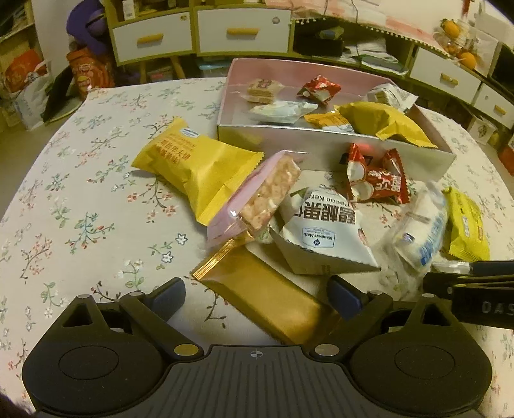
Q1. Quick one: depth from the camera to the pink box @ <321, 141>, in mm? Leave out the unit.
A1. 194

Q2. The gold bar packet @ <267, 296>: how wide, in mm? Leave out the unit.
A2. 37

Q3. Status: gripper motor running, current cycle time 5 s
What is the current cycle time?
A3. The current cycle time is 5 s.

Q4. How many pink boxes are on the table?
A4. Just one

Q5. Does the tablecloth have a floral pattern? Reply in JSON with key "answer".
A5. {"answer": "yes"}

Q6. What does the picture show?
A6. A black gripper is at a table with a floral cloth, where various snack packets lie in and around a pink box.

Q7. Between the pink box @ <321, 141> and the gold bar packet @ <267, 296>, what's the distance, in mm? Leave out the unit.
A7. 135

